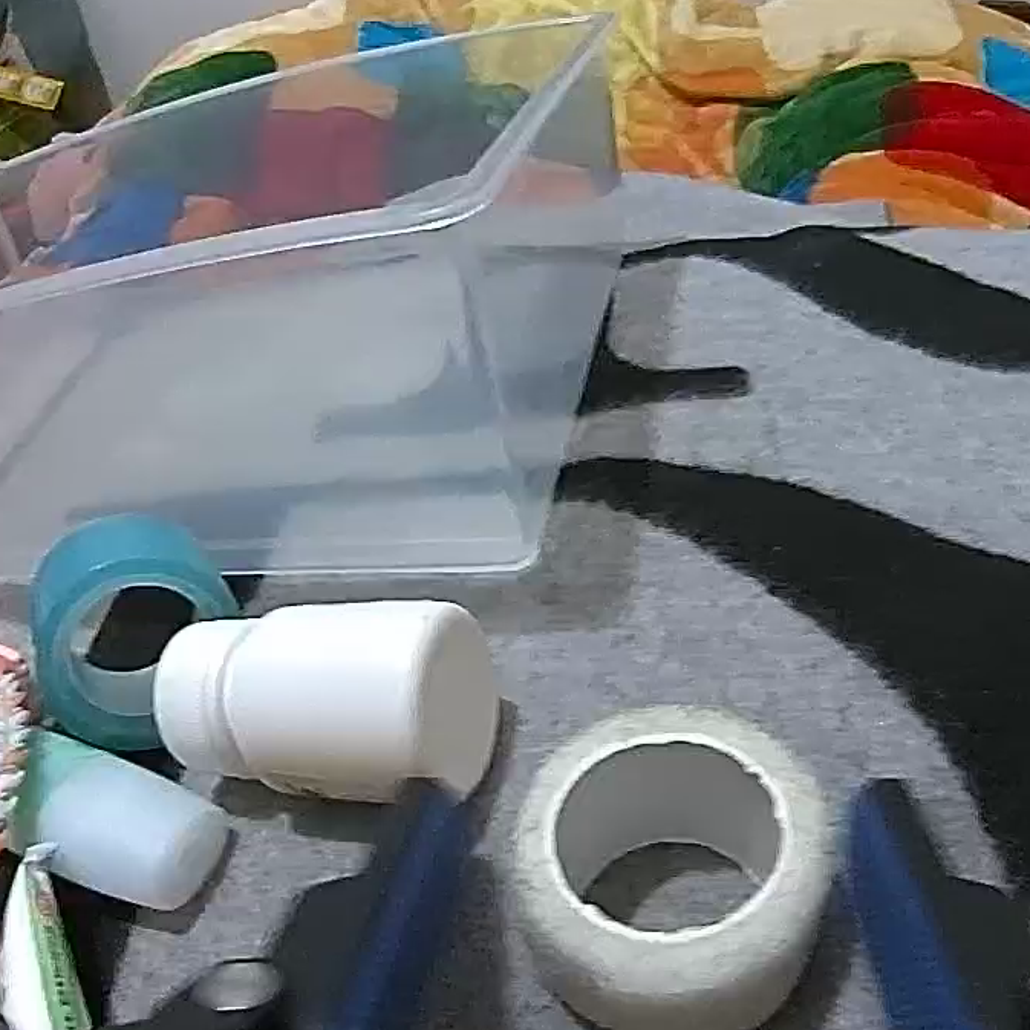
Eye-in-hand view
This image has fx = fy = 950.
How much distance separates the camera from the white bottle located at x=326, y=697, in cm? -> 12.2 cm.
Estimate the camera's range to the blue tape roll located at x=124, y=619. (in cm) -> 18.1 cm.
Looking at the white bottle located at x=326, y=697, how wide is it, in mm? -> 28 mm.
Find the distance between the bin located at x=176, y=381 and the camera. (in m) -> 0.149 m.
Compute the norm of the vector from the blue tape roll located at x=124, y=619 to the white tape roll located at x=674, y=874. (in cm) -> 13.1 cm.
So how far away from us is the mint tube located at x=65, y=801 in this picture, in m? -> 0.127 m.
